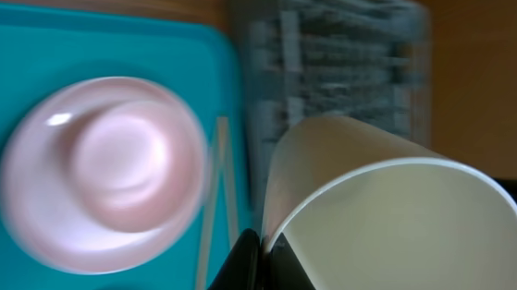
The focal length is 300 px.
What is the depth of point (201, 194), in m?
0.373
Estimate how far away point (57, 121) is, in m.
0.251
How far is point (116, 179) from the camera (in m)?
0.294
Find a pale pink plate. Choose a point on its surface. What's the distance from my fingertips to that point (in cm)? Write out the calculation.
Where the fingertips would meet: pixel (259, 242), depth ~ 9.5 cm
Pale pink plate: pixel (102, 174), depth ~ 28.3 cm
Ahead = object depth - fingertip depth = 28.3 - 9.5 = 18.8 cm
Right of the fingertips ~ -15.1 cm
Down from the fingertips ~ 0.2 cm
Straight-line distance = sqrt(ahead**2 + right**2 + down**2) = sqrt(18.8**2 + (-15.1)**2 + 0.2**2) = 24.1 cm
